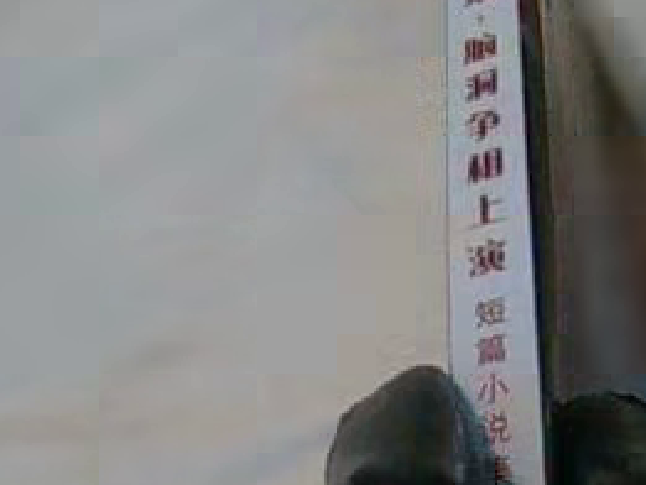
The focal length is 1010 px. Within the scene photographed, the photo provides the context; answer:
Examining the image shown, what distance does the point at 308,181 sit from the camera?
1.020 feet

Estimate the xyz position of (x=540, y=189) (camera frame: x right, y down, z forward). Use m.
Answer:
(0.022, -0.005, 0.100)

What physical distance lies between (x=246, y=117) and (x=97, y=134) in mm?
67

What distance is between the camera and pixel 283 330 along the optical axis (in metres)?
0.30

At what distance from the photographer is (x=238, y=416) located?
0.969 ft

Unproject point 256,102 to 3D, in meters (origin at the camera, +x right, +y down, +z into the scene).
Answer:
(-0.021, -0.044, 0.335)

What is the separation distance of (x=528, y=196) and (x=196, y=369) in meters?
0.22

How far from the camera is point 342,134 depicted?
31.0 centimetres

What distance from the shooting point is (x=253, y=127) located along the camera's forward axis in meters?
0.33

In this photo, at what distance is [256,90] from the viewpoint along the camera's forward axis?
337 millimetres

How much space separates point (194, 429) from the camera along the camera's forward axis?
30.3cm

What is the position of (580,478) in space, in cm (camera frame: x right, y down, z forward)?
(2.0, 1.8, 7.3)

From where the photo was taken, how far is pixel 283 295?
30.2 centimetres

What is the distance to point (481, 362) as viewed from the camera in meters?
0.09
